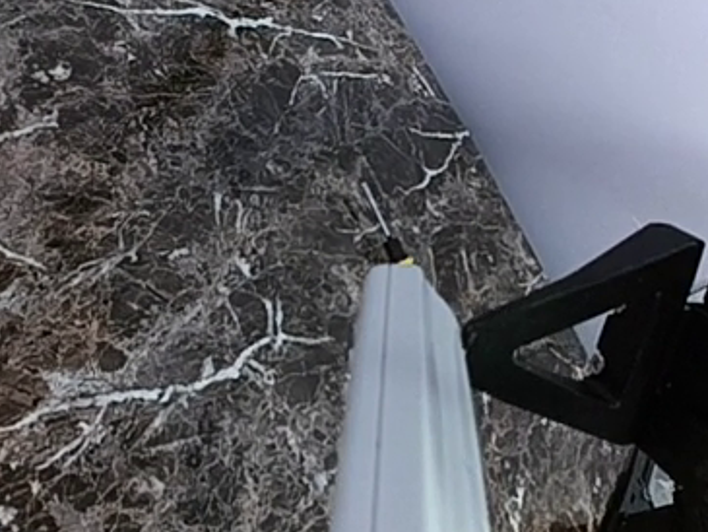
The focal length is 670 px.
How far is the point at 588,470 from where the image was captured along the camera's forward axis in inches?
24.46

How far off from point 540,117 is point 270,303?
0.464 metres

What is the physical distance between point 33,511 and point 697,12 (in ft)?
2.354

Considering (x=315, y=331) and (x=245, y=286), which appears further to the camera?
(x=315, y=331)

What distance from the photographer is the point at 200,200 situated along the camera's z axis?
0.405 meters

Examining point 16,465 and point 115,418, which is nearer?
point 16,465

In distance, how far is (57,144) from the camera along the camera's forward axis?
34.2cm

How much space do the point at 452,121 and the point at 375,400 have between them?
0.632m

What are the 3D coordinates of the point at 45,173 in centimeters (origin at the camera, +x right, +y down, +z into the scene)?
(-16.6, -5.0, 33.0)

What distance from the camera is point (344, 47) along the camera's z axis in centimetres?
59.9

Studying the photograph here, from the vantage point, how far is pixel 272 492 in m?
0.357

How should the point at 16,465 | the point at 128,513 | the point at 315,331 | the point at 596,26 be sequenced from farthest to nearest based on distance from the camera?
the point at 596,26 → the point at 315,331 → the point at 128,513 → the point at 16,465

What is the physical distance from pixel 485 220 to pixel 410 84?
159 mm

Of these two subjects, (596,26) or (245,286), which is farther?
(596,26)

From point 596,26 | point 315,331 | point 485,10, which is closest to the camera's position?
point 315,331

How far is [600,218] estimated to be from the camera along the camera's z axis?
0.733 meters

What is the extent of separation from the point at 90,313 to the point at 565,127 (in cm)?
58.1

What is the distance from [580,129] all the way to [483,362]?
0.633 m

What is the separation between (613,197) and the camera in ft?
2.354

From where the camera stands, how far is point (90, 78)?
1.230ft

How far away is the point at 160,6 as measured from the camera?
0.442 metres

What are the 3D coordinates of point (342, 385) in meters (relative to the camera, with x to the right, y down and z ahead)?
(-0.008, 0.077, 0.428)

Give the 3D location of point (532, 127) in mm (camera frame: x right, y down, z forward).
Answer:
(206, -163, 747)
